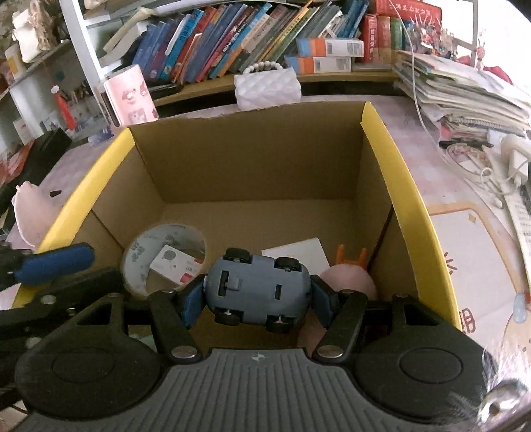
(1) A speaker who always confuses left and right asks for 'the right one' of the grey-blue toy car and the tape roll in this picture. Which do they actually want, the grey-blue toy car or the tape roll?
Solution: The tape roll
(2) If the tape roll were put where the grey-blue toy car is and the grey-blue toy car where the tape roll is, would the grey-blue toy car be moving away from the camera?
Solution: Yes
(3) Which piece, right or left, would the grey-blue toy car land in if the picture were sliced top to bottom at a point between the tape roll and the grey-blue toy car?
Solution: Right
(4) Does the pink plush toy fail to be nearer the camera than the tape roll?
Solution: No
